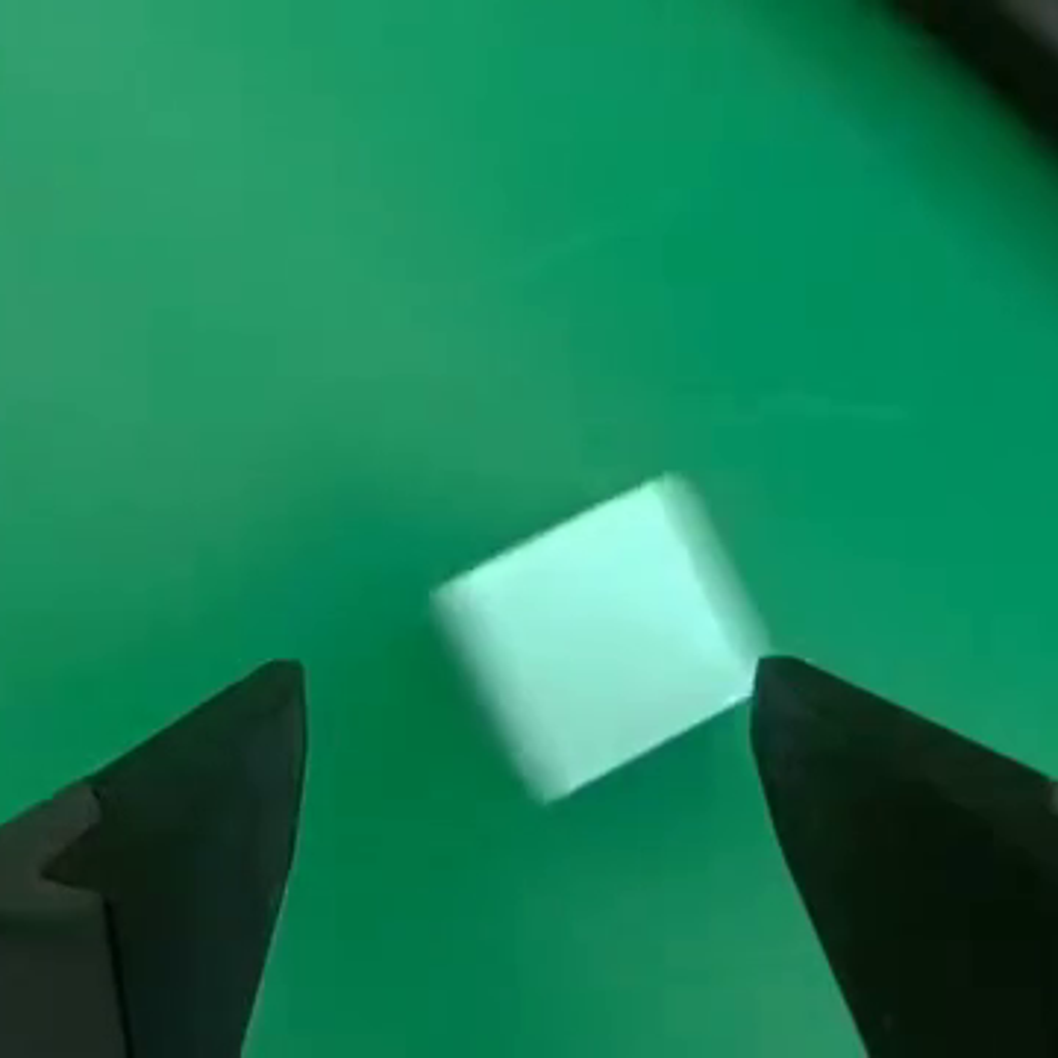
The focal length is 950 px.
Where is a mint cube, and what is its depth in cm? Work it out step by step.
Position in the image: (601, 636)
Opposite edges: (550, 528), (663, 741)
Apparent size = √((663 - 550)² + (741 - 528)²) = 241 px
Actual size ≈ 3.0 cm
Distance = focal length · actual size / apparent size = 950 · 3.0 / 241 = 11.8 cm
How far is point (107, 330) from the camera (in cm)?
14.3
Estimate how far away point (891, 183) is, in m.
0.156
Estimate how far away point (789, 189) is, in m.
0.155
